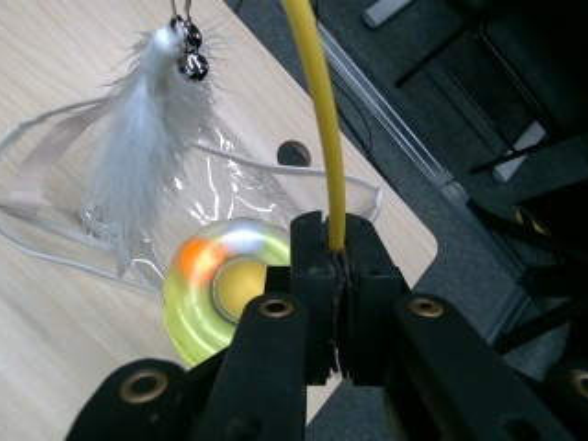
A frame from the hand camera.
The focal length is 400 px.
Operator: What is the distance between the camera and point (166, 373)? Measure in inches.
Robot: 2.3 in
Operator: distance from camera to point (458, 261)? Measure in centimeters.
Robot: 136.2 cm
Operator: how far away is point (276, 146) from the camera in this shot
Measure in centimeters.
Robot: 54.4 cm
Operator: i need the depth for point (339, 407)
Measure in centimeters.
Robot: 114.2 cm
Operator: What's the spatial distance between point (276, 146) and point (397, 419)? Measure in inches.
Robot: 19.5 in
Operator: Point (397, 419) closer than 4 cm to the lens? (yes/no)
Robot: No
